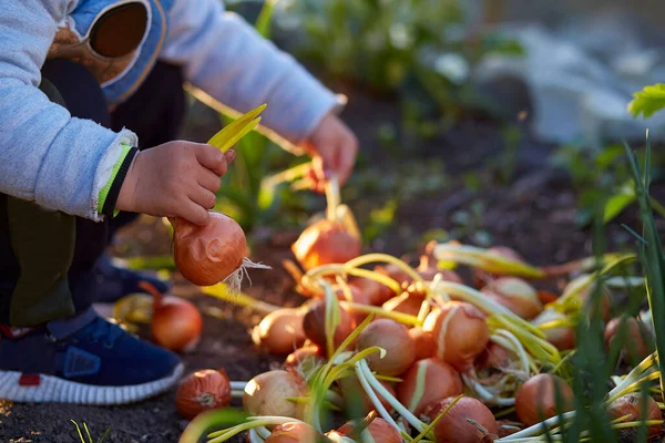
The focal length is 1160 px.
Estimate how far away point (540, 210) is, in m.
1.566
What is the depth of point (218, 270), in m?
0.897
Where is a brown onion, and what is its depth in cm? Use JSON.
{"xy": [208, 248], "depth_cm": 88.8}
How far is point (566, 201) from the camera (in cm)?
158.8
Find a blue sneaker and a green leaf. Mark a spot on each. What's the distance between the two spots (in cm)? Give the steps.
Blue sneaker: at (120, 281), depth ≈ 125.3 cm
Green leaf: at (619, 202), depth ≈ 122.3 cm
Difference in the image plane ≈ 53.8 cm
Depth difference = 125.3 - 122.3 = 3.0 cm
Distance = √(difference in the image plane² + depth difference²) = √(53.8² + 3.0²) = 53.9 cm
